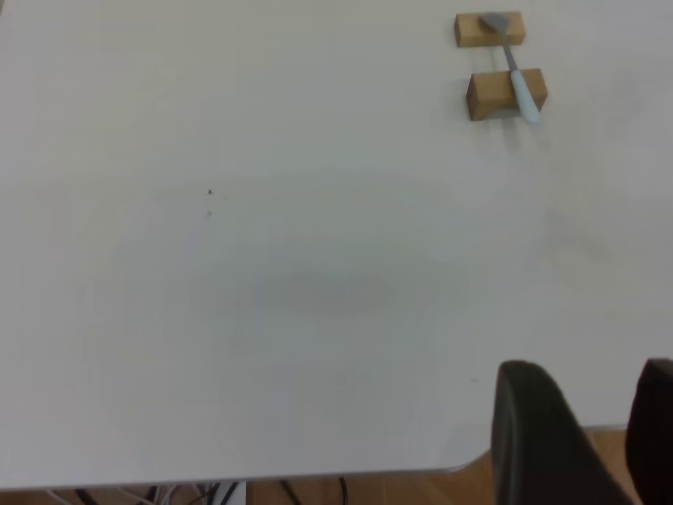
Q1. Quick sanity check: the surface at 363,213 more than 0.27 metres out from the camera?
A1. yep

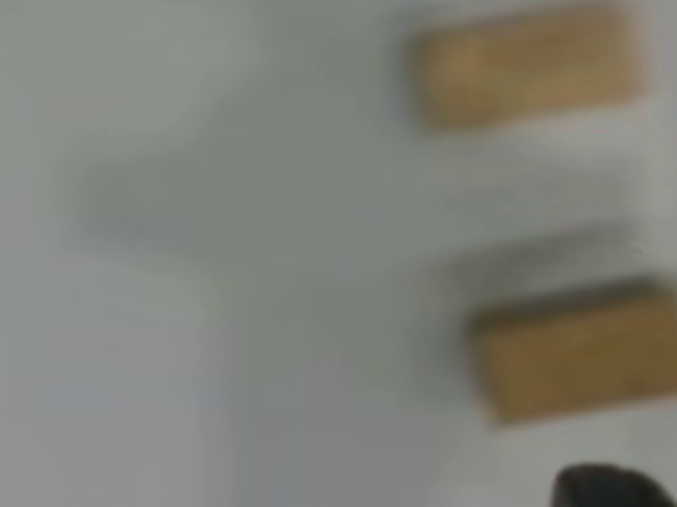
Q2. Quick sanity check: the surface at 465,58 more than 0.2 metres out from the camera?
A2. yep

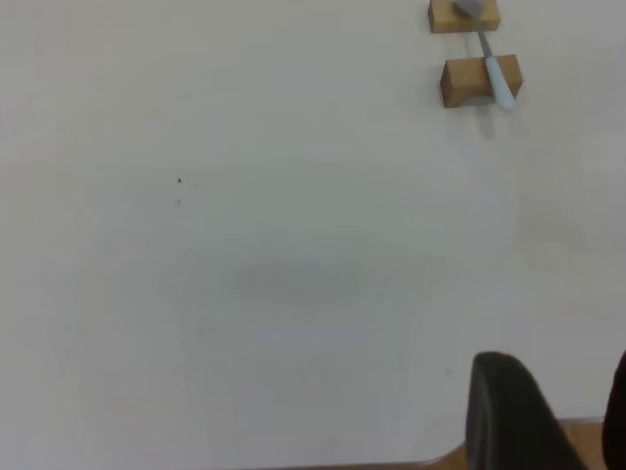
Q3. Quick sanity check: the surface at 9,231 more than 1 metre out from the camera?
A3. nope

